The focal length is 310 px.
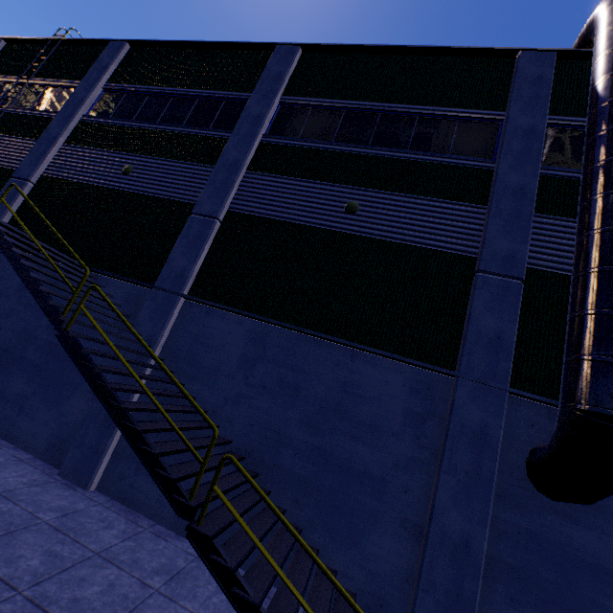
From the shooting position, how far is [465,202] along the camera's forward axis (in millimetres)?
7965

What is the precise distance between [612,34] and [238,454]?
13.1 metres

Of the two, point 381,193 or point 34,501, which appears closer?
point 34,501

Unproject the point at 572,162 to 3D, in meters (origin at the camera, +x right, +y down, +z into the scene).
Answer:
(6.91, -3.75, 7.96)

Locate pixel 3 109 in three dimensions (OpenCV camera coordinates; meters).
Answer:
(-13.24, -8.59, 13.38)

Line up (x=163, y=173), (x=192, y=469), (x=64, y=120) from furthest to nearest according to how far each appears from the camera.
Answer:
(x=64, y=120)
(x=163, y=173)
(x=192, y=469)

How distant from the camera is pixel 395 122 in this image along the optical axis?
946 centimetres

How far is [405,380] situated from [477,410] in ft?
4.77

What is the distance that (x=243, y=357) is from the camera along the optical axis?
7590mm

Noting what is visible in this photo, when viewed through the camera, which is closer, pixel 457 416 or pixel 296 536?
pixel 296 536

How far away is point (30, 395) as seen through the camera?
27.2ft

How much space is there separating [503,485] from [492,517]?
61 centimetres

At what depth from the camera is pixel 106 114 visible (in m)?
12.2

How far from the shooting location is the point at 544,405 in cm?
614

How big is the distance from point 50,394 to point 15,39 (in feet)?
60.4

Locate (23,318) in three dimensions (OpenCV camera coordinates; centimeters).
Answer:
(-853, 36, 923)

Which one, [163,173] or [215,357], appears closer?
[215,357]

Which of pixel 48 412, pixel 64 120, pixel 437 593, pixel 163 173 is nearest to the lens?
pixel 437 593

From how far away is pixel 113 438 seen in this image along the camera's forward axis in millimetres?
7293

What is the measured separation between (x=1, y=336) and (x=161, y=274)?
5350mm

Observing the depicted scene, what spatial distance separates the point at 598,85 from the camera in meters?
7.07

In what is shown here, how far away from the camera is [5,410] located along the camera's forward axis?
8266 mm

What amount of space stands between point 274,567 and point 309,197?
322 inches
